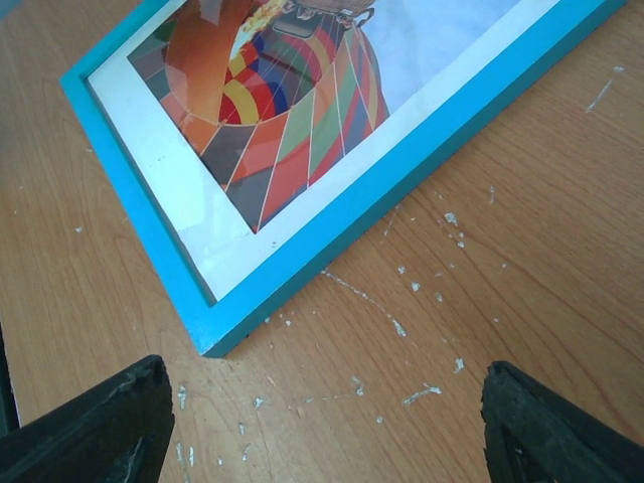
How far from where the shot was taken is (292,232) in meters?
0.25

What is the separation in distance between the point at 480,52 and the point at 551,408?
0.24 meters

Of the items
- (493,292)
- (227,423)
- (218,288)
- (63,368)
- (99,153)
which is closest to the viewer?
(493,292)

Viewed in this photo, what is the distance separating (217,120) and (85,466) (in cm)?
27.5

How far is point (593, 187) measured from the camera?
20.0cm

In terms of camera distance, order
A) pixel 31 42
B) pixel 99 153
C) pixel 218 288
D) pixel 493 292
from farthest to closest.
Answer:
pixel 31 42
pixel 99 153
pixel 218 288
pixel 493 292

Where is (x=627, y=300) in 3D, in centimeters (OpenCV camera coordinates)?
(14.1, 2.8, 17.9)

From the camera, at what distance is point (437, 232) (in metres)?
0.22

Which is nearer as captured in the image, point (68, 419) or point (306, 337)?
point (68, 419)

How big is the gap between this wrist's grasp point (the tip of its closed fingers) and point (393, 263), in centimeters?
13.5

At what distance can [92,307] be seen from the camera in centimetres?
29.3

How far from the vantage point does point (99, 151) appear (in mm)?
334

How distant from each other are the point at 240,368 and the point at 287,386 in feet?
0.11

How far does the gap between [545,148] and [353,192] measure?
109mm

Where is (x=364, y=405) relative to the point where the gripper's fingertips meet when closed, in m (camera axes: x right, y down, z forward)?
(0.021, 0.053, 0.108)

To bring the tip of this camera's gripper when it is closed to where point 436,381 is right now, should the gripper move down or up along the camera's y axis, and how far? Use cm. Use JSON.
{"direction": "down", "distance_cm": 3.8}

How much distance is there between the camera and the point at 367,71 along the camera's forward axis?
0.883 ft

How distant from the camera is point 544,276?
194mm

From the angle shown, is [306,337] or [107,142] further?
[107,142]

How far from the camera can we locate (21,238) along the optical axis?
13.78 inches

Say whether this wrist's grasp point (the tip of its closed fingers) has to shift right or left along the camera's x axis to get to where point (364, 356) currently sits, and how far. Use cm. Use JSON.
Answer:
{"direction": "right", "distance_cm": 2.2}

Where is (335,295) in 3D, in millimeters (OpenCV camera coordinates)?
(8, 32, 230)

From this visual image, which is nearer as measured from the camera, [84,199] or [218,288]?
[218,288]

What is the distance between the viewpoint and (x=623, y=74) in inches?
8.44

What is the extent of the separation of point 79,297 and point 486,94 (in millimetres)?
317

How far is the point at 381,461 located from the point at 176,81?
326mm

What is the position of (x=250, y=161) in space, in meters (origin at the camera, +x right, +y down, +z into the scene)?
(-0.051, -0.055, 0.280)
